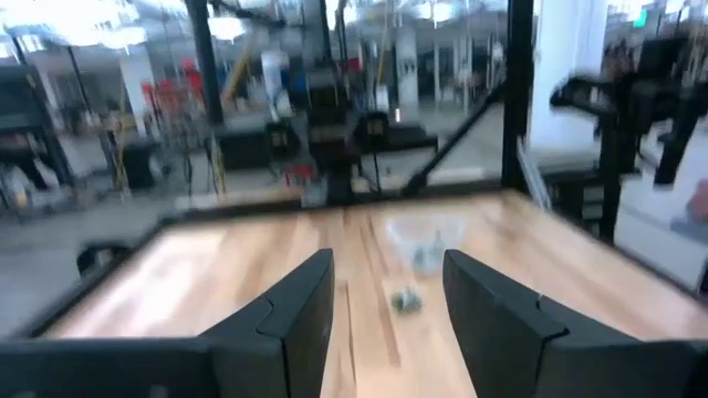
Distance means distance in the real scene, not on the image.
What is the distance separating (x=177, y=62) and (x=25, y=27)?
3.708 feet

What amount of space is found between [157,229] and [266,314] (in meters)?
0.637

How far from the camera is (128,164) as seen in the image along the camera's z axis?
2997 millimetres

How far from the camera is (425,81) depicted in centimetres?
317.2

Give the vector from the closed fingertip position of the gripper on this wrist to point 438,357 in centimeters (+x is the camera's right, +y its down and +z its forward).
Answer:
(6.2, 11.7, 20.5)

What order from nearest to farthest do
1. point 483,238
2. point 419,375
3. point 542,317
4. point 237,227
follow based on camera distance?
point 542,317 < point 419,375 < point 483,238 < point 237,227

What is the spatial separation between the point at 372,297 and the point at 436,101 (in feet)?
10.104

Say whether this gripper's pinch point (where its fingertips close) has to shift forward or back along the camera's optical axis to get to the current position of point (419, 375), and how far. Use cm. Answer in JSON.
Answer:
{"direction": "forward", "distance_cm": 19.1}

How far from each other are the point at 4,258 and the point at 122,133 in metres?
1.520

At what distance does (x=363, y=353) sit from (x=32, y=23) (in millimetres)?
4011

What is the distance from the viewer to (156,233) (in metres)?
0.606

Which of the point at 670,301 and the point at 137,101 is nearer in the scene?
the point at 670,301

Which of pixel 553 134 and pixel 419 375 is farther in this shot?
pixel 553 134

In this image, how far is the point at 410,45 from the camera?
303.8 centimetres

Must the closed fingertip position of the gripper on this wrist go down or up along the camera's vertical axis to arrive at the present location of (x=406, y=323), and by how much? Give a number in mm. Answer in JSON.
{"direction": "down", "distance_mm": 100}

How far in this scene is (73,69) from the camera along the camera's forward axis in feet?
10.074

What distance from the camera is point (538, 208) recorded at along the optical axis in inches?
22.74

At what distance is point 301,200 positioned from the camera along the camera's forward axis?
0.683 meters

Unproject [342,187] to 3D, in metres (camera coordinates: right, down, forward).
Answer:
(-0.029, -0.030, 0.698)

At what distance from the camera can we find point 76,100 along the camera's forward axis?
123.75 inches

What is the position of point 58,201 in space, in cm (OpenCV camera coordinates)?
(-250.5, -1.1, 296.7)

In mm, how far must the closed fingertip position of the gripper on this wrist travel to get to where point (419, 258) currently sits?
359

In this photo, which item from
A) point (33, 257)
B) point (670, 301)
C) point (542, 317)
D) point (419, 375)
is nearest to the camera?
point (542, 317)

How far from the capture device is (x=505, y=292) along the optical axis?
76 mm

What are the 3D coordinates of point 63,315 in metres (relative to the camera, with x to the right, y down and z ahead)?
(-0.341, 0.131, 0.411)

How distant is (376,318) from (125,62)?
3698mm

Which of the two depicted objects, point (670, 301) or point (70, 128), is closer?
point (670, 301)
